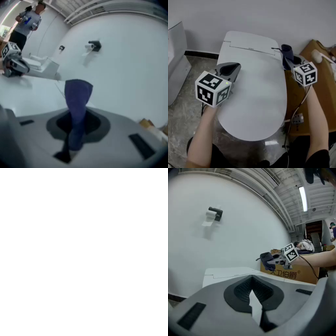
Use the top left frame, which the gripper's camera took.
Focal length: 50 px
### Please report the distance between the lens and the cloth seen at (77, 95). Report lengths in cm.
8.7 cm

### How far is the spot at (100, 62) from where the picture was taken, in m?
0.520 m

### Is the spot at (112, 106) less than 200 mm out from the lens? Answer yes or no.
no

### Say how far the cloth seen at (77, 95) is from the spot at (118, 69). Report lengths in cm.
48.4 cm

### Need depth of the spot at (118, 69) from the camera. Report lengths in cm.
40.4 cm

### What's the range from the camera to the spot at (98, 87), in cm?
48.8 cm

